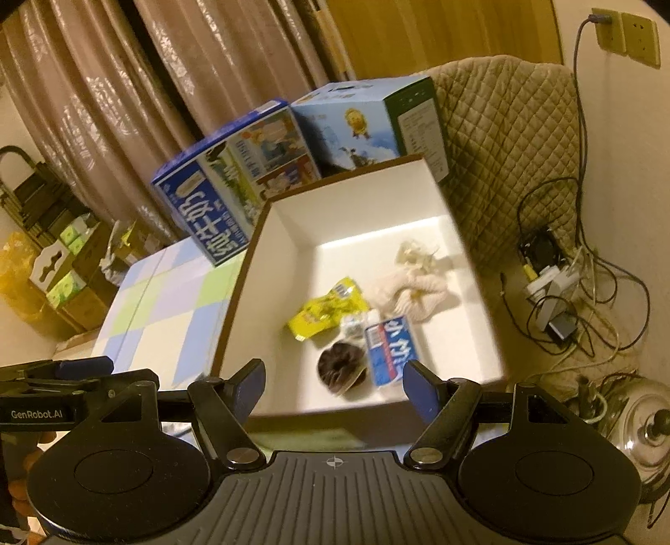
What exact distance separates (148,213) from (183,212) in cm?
143.2

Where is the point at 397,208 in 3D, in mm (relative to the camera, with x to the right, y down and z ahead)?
(98, -127, 472)

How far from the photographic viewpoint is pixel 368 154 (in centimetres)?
48.5

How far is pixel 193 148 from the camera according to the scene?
49.0cm

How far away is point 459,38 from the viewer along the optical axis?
44.7 centimetres

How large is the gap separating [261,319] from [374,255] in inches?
7.77

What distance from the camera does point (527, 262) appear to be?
684 mm

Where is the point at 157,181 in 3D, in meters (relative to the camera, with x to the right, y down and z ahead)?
(-0.311, -0.190, 0.465)

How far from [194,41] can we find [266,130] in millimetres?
1145

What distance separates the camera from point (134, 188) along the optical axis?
59.73 inches

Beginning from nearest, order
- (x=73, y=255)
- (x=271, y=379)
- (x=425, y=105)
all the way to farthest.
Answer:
1. (x=271, y=379)
2. (x=425, y=105)
3. (x=73, y=255)

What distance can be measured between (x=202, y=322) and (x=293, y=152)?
0.35m

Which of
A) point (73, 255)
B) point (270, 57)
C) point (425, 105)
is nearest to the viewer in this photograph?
point (425, 105)

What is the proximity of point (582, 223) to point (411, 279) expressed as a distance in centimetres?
67.6

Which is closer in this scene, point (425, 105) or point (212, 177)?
point (425, 105)

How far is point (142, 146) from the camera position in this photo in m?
1.34

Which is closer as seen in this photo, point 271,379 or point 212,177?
point 271,379

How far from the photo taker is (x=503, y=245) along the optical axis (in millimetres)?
715

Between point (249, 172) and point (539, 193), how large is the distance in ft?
2.15

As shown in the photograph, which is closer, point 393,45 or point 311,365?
point 311,365

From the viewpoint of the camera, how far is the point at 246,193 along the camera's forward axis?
55.1 cm

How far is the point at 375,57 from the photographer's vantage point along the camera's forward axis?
0.49 meters

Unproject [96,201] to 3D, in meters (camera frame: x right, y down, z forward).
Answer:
(-1.551, -0.580, 1.556)
